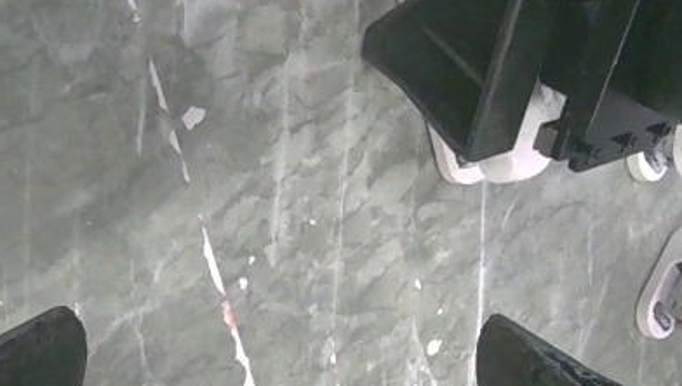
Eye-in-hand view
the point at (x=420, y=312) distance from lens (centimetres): 31.4
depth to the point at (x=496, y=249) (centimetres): 33.9
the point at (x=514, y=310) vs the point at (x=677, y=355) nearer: point at (x=514, y=310)
